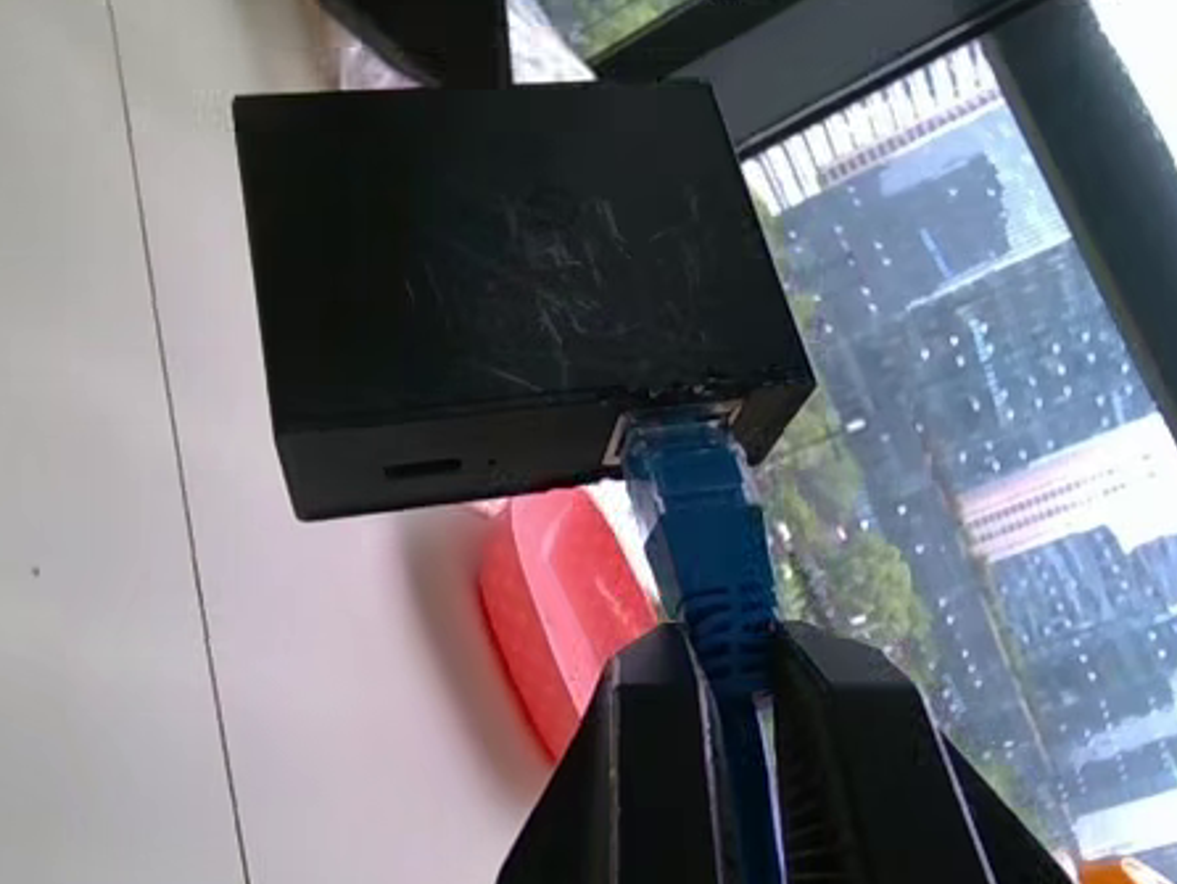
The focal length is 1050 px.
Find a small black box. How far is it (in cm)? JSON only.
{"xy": [510, 273], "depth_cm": 11.0}
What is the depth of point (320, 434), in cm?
10.2
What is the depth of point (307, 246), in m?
0.108
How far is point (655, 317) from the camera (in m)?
0.111
